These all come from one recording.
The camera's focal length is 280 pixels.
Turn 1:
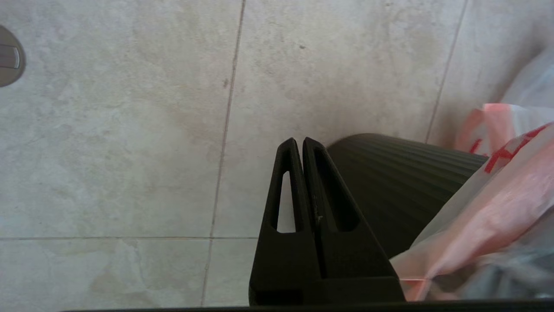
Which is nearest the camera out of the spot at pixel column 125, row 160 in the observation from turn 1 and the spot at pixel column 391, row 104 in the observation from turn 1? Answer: The spot at pixel column 125, row 160 in the observation from turn 1.
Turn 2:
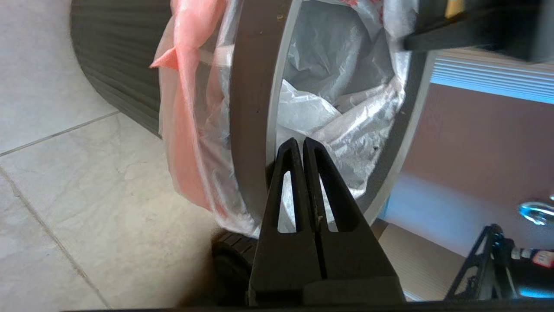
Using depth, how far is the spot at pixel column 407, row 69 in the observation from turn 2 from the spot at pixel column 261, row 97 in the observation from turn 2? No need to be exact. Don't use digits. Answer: Twenty-two centimetres.
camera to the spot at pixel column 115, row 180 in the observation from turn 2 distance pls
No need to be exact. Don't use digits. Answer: Thirty-seven centimetres.
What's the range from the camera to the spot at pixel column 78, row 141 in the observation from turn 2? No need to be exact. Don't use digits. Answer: Thirty-two centimetres.
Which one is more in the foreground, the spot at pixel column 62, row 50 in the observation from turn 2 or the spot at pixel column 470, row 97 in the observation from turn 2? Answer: The spot at pixel column 62, row 50 in the observation from turn 2.
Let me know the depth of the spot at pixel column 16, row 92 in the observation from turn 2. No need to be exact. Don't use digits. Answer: Twenty-six centimetres.
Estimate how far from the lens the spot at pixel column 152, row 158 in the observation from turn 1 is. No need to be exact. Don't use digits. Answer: Thirty-two centimetres.
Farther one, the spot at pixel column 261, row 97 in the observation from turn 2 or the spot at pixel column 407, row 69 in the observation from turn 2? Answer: The spot at pixel column 407, row 69 in the observation from turn 2.
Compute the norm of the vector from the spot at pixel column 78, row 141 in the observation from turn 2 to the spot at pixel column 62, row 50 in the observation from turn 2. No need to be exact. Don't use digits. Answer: Ten centimetres.
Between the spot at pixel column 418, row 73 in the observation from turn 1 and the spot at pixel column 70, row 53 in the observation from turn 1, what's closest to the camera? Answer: The spot at pixel column 70, row 53 in the observation from turn 1.
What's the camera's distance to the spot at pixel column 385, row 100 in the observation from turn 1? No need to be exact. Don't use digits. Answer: Thirty-nine centimetres.
